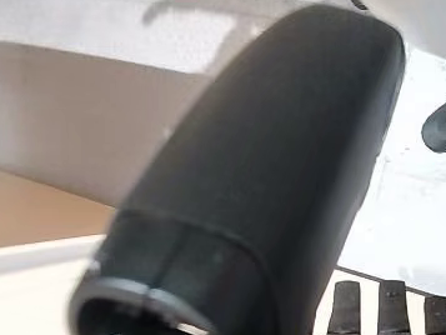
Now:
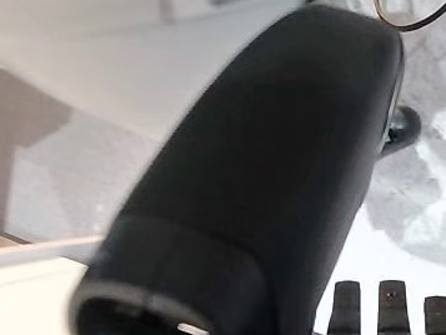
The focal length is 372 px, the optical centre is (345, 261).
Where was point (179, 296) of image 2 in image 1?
on the gripper
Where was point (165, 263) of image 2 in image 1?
on the gripper
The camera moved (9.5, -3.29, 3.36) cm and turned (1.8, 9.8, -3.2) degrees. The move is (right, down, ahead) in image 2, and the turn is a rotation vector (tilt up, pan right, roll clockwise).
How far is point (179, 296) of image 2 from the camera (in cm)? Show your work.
Same point in image 1: it moves with the camera, so can't triangulate
Estimated depth ~ 4.5 cm
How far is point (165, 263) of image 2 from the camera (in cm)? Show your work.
Same point in image 1: it moves with the camera, so can't triangulate
Estimated depth ~ 4.7 cm
